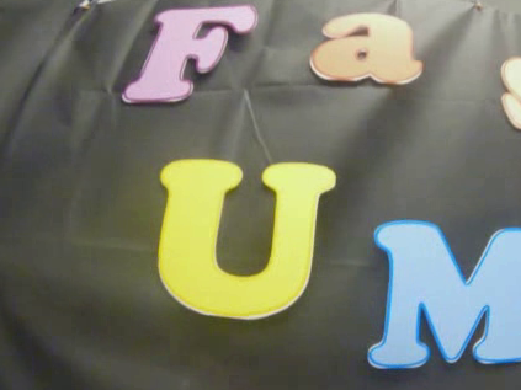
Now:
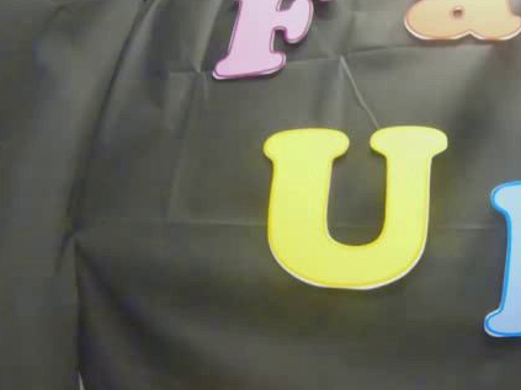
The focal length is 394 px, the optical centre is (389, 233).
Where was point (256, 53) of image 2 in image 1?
[166, 80]
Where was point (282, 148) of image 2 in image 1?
[178, 177]
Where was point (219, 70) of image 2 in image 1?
[128, 94]
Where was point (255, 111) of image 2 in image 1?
[157, 137]
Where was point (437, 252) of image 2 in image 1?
[320, 286]
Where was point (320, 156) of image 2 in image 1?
[214, 188]
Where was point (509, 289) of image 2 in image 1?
[391, 323]
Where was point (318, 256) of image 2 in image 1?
[205, 285]
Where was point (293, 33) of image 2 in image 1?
[204, 63]
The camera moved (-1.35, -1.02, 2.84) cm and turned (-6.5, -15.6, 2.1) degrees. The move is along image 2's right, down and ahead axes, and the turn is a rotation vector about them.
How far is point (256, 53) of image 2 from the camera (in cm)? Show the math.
Match in image 1: (166, 80)
Lens distortion: too large to triangulate
Depth ≈ 80.4 cm
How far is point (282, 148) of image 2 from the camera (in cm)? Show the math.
Match in image 1: (178, 177)
Lens distortion: too large to triangulate
Depth ≈ 75.9 cm
